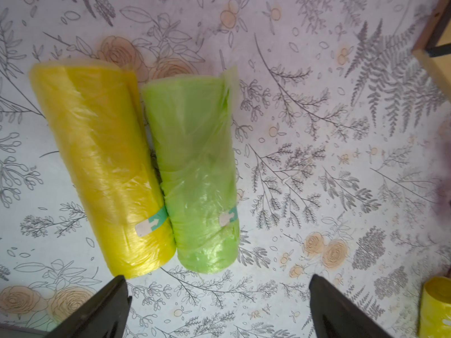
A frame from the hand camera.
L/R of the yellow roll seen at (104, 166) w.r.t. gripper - left
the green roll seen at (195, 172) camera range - 12 centimeters
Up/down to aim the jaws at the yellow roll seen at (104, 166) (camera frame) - up
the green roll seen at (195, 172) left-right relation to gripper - left
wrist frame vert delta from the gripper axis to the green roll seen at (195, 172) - up: 3 centimeters
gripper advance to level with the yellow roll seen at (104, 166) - 4 centimeters
